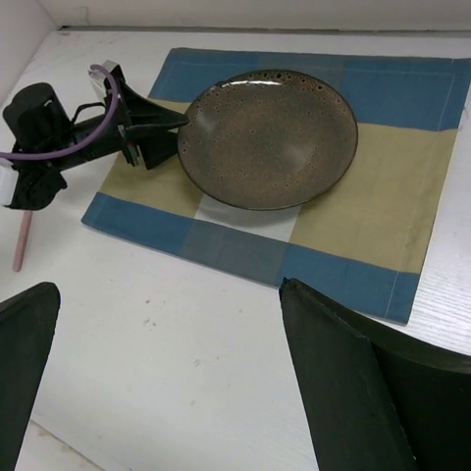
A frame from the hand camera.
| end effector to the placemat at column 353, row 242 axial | 20.9 cm |
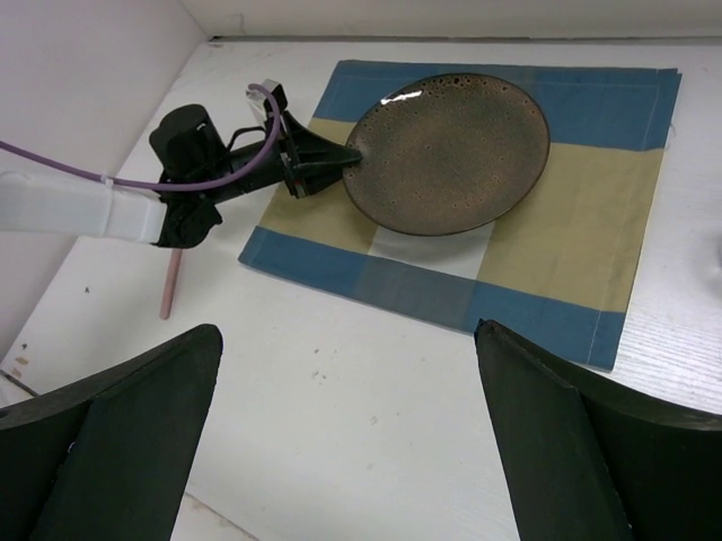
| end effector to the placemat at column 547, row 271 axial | 22.1 cm |
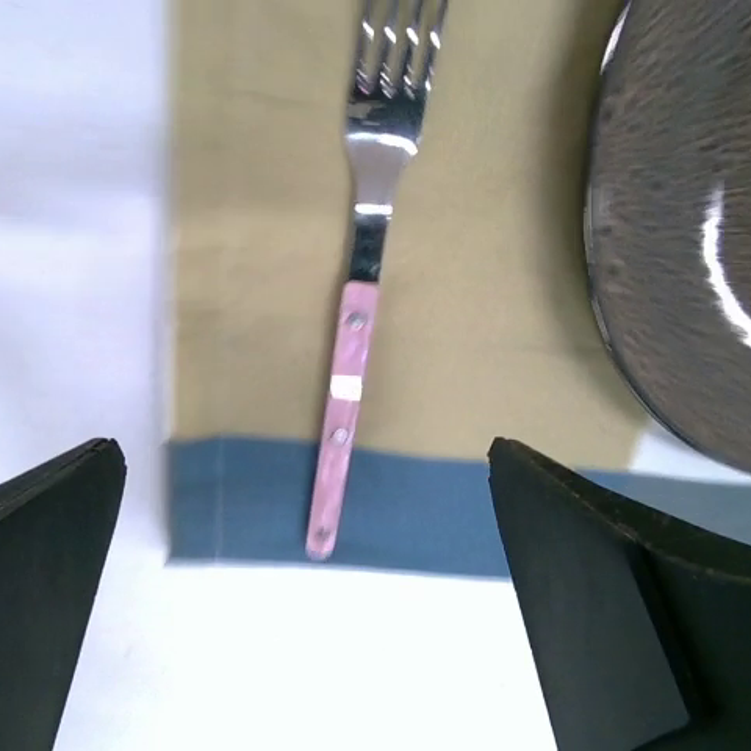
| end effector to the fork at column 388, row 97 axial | 10.1 cm |
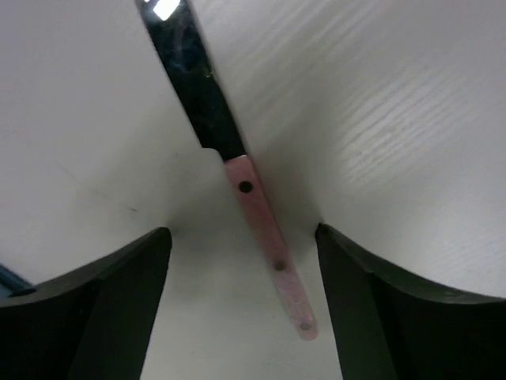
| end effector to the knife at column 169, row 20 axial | 3.7 cm |
